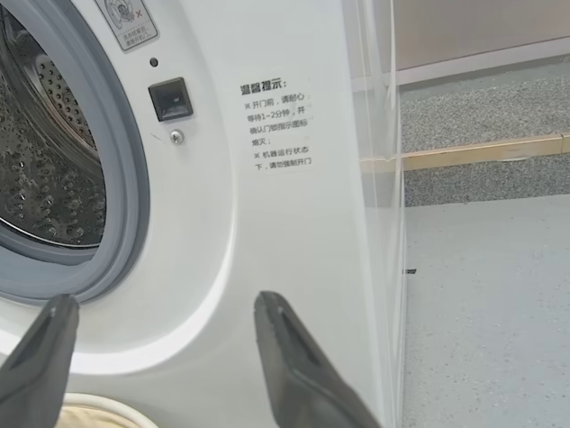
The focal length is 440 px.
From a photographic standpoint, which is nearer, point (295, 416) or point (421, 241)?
point (295, 416)

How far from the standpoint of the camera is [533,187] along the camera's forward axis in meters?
0.94

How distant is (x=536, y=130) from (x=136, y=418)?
2.765ft

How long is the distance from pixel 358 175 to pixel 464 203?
0.78 m

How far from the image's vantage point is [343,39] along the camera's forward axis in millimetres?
211

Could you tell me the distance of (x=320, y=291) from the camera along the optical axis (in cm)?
29.1

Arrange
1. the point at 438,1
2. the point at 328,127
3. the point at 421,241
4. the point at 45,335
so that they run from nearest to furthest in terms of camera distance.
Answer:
the point at 45,335 → the point at 328,127 → the point at 421,241 → the point at 438,1

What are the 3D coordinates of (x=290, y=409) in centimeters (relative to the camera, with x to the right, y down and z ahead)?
(0.1, 3.6, 8.1)

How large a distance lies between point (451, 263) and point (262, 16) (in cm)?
70.7

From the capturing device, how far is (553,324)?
0.71 meters

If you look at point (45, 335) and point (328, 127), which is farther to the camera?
point (328, 127)

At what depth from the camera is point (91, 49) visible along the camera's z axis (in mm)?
247

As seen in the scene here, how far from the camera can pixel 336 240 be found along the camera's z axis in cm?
26.8

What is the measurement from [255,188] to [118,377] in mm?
278

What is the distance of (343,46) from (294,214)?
0.301 ft

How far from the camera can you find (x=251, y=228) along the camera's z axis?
27.5 cm

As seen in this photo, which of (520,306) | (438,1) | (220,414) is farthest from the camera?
(438,1)

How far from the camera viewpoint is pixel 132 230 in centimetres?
32.0

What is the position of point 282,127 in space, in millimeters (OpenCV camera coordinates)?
(-2, -44, 236)

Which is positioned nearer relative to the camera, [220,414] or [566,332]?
[220,414]

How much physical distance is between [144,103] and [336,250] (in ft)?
0.47

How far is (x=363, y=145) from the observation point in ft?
0.83

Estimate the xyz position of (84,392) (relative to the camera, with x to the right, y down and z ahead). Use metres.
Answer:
(-0.220, 0.201, 0.448)
